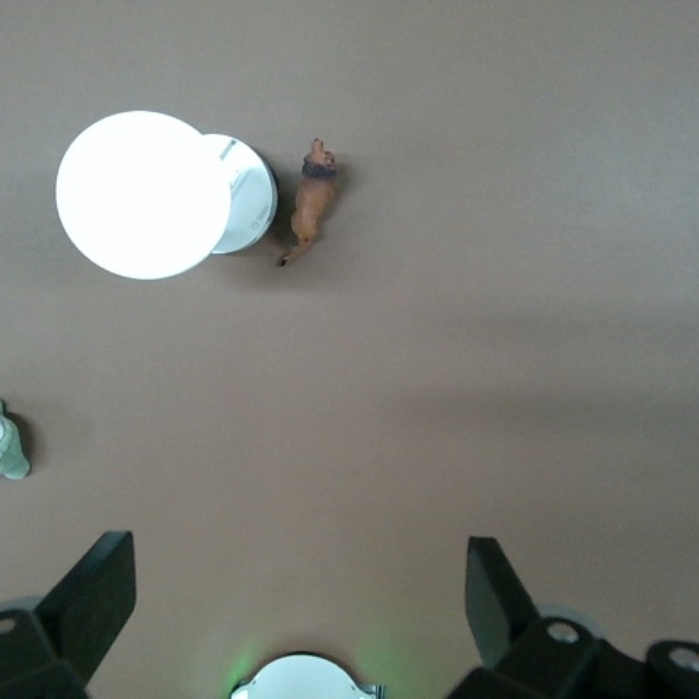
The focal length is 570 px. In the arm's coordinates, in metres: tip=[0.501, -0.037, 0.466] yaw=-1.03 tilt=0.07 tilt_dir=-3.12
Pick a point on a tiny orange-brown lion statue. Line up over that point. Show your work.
Tiny orange-brown lion statue: at (313, 195)
Spot straight below the gripper: (343, 347)
Offset right in the picture: about -0.025 m
Offset up in the picture: about 0.157 m
Picture right, in the arm's axes = (cos(yaw), sin(yaw)) = (cos(-1.03), sin(-1.03)) = (0.515, -0.857)
Picture up, in the arm's axes = (-sin(yaw), cos(yaw)) = (0.857, 0.515)
Move = offset right * picture right + offset up * picture up = -0.025 * (0.515, -0.857) + 0.157 * (0.857, 0.515) = (0.122, 0.102) m
Goal = tip + move = (0.501, -0.037) + (0.122, 0.102) = (0.623, 0.065) m
Distance to move = sqrt(0.122^2 + 0.102^2) = 0.159 m
Lined up before the move (within 0.02 m)? 0.159 >= 0.02, so no
